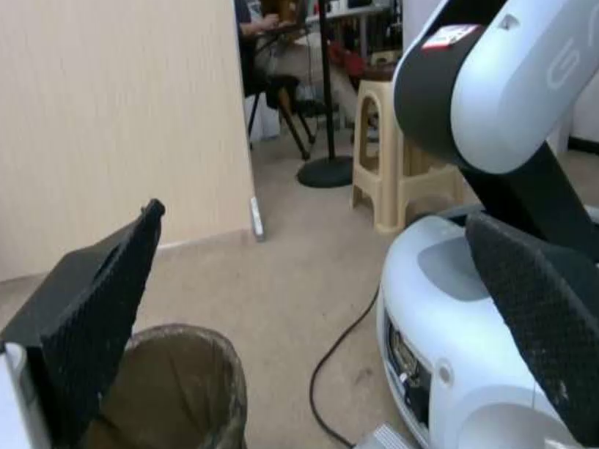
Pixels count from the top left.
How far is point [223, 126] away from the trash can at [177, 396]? 99.1 cm.
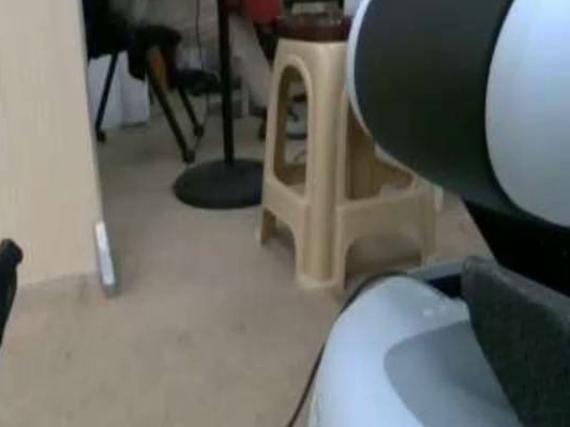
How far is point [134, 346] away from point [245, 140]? 140.9 cm.
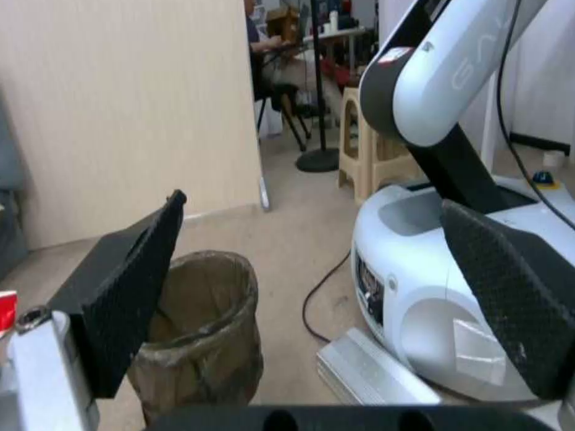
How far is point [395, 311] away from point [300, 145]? 189.9 cm.
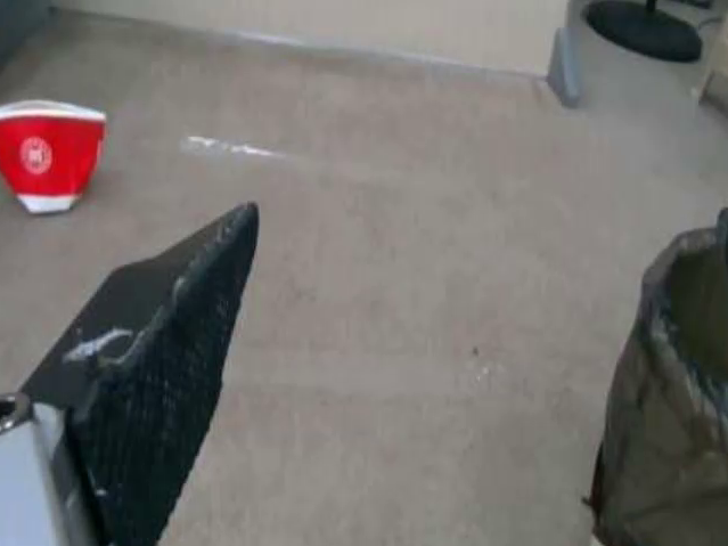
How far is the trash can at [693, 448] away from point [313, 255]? 54.8 cm.
